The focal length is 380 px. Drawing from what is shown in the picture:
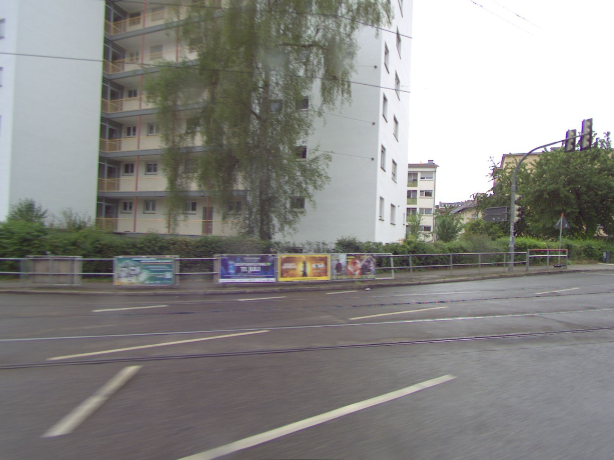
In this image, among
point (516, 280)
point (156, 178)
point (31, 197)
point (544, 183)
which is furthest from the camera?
point (544, 183)

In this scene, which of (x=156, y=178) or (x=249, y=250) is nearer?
(x=249, y=250)

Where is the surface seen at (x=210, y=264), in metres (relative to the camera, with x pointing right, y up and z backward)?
(-3.63, -1.26, -14.21)

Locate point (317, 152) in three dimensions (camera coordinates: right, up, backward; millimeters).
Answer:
(618, 4151, -21145)

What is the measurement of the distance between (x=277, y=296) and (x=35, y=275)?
808 cm

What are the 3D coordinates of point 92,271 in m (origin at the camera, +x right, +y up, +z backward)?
(-8.19, -1.51, -14.36)

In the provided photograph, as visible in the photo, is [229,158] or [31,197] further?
[31,197]

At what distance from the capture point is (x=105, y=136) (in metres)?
27.5

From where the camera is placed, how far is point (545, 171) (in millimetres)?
30763

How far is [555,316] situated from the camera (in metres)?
7.09

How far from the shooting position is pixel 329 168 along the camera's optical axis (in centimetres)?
2077

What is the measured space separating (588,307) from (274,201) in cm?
1017

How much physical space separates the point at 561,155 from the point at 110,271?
3535 cm

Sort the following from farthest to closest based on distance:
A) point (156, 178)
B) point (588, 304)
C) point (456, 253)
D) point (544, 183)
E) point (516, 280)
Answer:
point (544, 183) → point (156, 178) → point (456, 253) → point (516, 280) → point (588, 304)

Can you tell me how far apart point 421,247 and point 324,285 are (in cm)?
727

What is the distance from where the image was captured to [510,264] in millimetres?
19848

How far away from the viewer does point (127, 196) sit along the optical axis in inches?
1116

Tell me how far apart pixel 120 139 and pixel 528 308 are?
2928cm

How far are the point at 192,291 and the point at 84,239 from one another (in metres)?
5.69

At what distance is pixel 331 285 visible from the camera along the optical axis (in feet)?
41.3

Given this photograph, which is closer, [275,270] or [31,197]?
[275,270]

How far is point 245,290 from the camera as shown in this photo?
12.1 m

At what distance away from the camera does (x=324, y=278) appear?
1326 centimetres
